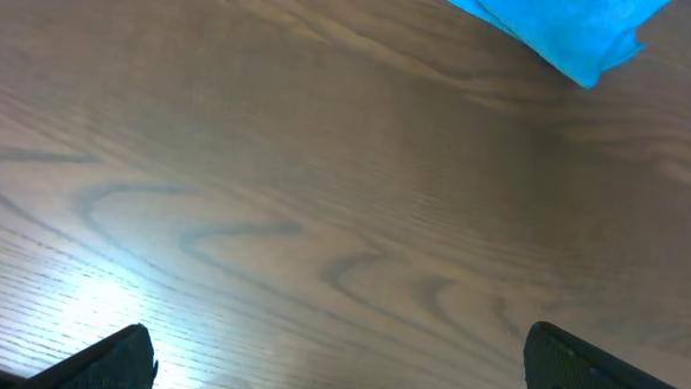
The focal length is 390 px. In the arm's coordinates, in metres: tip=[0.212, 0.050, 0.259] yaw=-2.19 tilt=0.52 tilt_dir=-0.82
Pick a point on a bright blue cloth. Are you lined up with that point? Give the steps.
Bright blue cloth: at (556, 27)
Where the gripper would land: (300, 272)
Error right in the picture ≈ 0.234 m
Error up in the picture ≈ 0.231 m
Picture right, in the arm's axes = (cos(yaw), sin(yaw)) = (cos(-2.19), sin(-2.19)) = (-0.580, -0.814)
Picture up, in the arm's axes = (-sin(yaw), cos(yaw)) = (0.814, -0.580)
Move = error right × picture right + error up × picture up = 0.234 × (-0.580, -0.814) + 0.231 × (0.814, -0.580) = (0.052, -0.324) m
Target = tip + move = (0.212, 0.050) + (0.052, -0.324) = (0.264, -0.274) m
Distance to move = √(0.052² + (-0.324)²) = 0.328 m
Lined up (within 0.02 m)? 0.328 ≥ 0.02, so no
